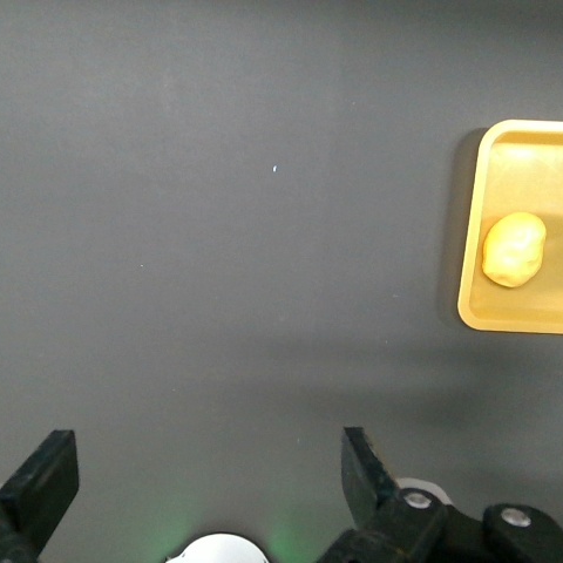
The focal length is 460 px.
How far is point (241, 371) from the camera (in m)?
0.639
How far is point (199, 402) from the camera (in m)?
0.650
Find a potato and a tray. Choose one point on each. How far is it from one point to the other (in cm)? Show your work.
Potato: pixel (514, 249), depth ≈ 55.0 cm
Tray: pixel (494, 317), depth ≈ 59.8 cm
Difference in the image plane ≈ 8.6 cm
Depth difference = 59.8 - 55.0 = 4.8 cm
Straight-line distance = sqrt(difference in the image plane^2 + depth difference^2) = sqrt(8.6^2 + 4.8^2) = 9.8 cm
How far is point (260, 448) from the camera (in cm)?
66.0
